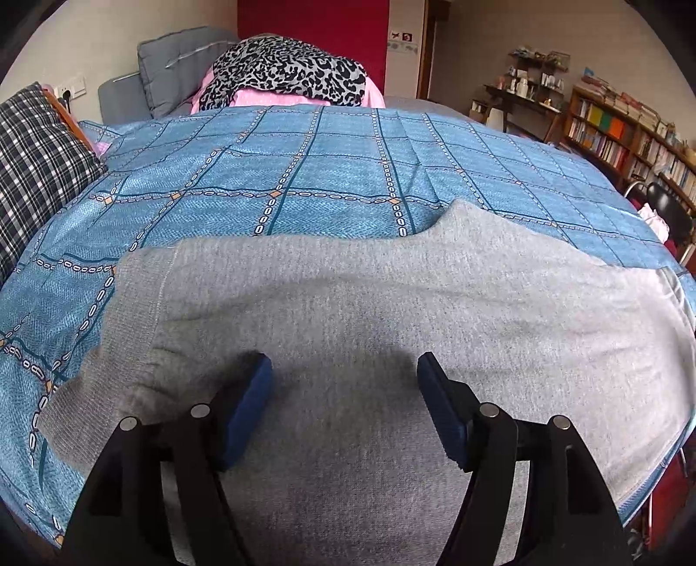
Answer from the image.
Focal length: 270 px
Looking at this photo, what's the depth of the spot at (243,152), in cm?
35.0

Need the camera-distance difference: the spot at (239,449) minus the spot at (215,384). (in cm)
-3.2

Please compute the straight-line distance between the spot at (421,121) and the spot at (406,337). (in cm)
57.5

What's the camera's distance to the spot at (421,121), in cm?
51.3

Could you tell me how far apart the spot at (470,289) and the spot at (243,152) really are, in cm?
36.4

